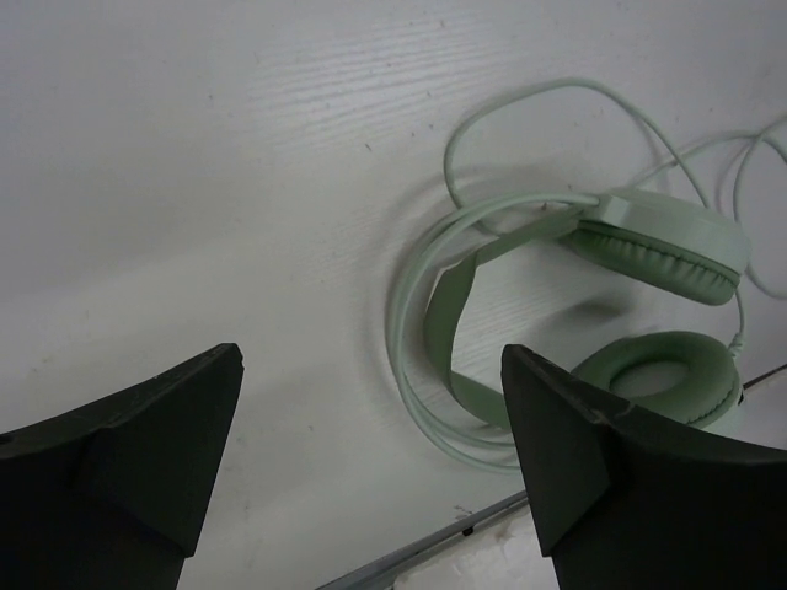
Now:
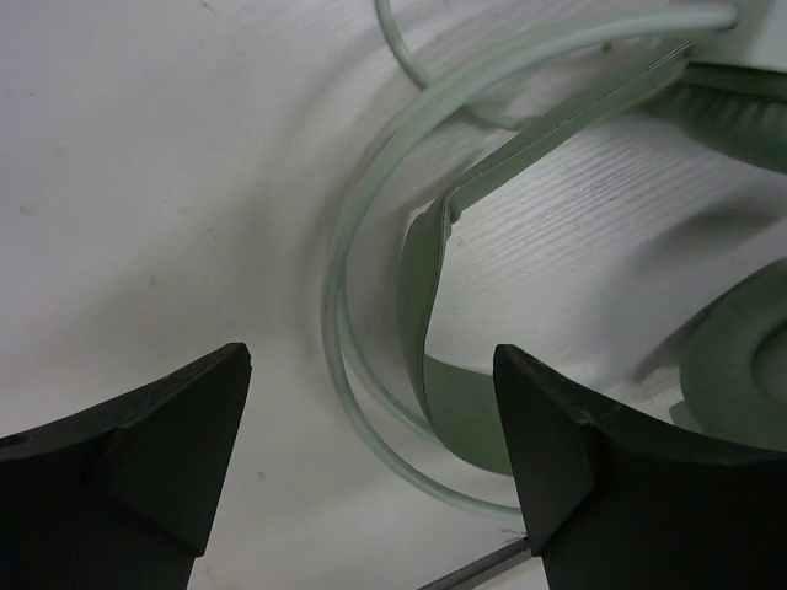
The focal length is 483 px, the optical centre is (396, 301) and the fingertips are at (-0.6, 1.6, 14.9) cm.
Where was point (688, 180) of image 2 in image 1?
[577, 282]
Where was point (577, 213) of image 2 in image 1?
[521, 290]
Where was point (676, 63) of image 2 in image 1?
[575, 219]
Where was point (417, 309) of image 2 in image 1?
[448, 319]
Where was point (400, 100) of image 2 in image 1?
[446, 210]
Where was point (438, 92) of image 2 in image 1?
[472, 209]
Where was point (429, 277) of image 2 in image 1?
[462, 298]
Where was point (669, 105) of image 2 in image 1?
[571, 239]
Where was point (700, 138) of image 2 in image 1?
[589, 257]
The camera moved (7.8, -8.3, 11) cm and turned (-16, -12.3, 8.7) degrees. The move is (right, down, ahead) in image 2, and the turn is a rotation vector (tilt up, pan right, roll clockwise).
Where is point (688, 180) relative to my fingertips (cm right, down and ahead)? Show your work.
Match in image 1: (577, 282)
Lens distortion: small
Corrected for the turn = (577, 282) rotated by (16, 12.3, -8.7) degrees = (708, 89)
Parallax in y = 89 − 180 = -91 px
Pixels from centre = 89 − 301 = -212 px
Depth = (focal length × move down − pixels from centre × move ahead) / parallax = (483 × (-8.3) − (-212) × 11) / (-91) = (-4008.9 − (-2332)) / (-91) = -1676.9 / (-91) = 18.4 cm
Right of the camera = (x − centre x) × depth / focal length = (688 − 396) × 18.4 / 483 = 11.1 cm
Down from the camera = (y − centre y) × depth / focal length = (180 − 301) × 18.4 / 483 = -4.6 cm
From the fingertips = (right, down, depth) − fingertips = (11.1, -4.6, 18.4) − (-0.6, 1.6, 14.9) = (11.7, -6.2, 3.5) cm
Between the fingers? no
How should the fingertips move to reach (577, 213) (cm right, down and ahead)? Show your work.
Match in image 1: (521, 290)
Lens distortion: small
Corrected for the turn = (521, 290) rotated by (16, 12.3, -8.7) degrees = (636, 112)
Parallax in y = 112 − 213 = -101 px
Pixels from centre = 112 − 301 = -189 px
Depth = (focal length × move down − pixels from centre × move ahead) / parallax = (483 × (-8.3) − (-189) × 11) / (-101) = (-4008.9 − (-2079)) / (-101) = -1929.9 / (-101) = 19.1 cm
Right of the camera = (x − centre x) × depth / focal length = (577 − 396) × 19.1 / 483 = 7.2 cm
Down from the camera = (y − centre y) × depth / focal length = (213 − 301) × 19.1 / 483 = -3.5 cm
From the fingertips = (right, down, depth) − fingertips = (7.2, -3.5, 19.1) − (-0.6, 1.6, 14.9) = (7.8, -5.1, 4.2) cm
Between the fingers? no
